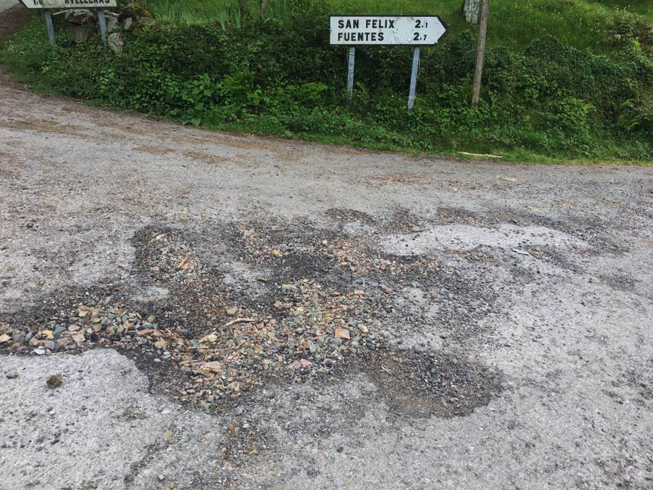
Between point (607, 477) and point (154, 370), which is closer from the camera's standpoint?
point (607, 477)

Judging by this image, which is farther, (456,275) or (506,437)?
(456,275)

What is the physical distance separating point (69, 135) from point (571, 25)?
12.7 m

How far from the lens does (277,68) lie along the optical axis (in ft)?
33.2

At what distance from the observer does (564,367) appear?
3463 mm

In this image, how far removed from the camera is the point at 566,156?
369 inches

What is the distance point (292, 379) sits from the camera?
3.21 m

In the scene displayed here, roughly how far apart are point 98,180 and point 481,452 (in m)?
5.19

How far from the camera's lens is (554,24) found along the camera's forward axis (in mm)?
13047

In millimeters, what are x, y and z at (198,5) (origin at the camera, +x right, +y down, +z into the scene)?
(-3353, -6271, 12852)

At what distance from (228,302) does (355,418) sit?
4.77 feet

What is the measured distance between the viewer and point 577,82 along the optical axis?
11242mm

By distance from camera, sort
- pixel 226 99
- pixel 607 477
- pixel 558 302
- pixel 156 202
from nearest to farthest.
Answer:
pixel 607 477 → pixel 558 302 → pixel 156 202 → pixel 226 99

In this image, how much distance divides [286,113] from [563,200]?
5.23m

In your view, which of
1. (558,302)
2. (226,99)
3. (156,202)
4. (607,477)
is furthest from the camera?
(226,99)

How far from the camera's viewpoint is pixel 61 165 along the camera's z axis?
632cm

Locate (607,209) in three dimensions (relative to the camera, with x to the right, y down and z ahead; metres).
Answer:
(3.69, -0.46, 6.45)

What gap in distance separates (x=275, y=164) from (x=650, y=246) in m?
4.89

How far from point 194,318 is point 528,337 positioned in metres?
2.53

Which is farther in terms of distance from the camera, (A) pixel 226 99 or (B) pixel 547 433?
(A) pixel 226 99

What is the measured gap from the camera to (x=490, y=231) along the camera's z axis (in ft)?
17.8

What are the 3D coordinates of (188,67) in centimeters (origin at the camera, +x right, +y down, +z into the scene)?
(-281, -359, 997)

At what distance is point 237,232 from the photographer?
16.2 feet
